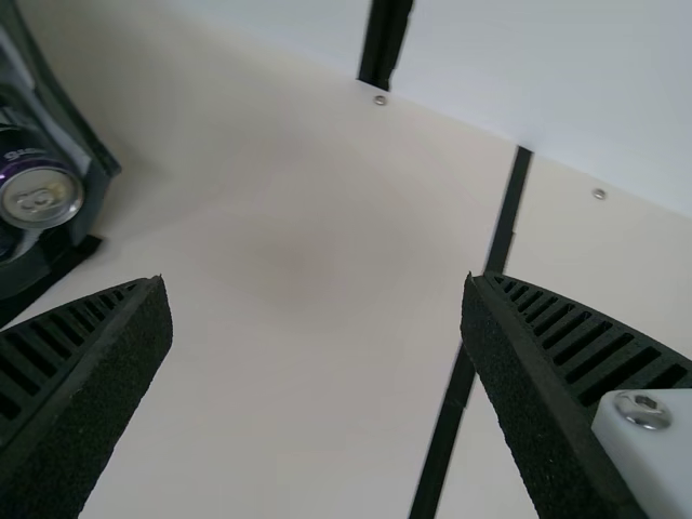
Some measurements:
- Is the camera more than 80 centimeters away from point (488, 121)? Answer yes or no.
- no
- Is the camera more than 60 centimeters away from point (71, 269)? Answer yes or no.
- no
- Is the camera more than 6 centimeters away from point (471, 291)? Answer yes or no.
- yes
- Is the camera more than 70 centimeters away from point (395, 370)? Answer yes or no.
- no
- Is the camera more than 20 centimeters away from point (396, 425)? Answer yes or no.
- yes
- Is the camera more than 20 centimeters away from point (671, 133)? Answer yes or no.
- yes
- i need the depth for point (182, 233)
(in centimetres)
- 36.3 centimeters
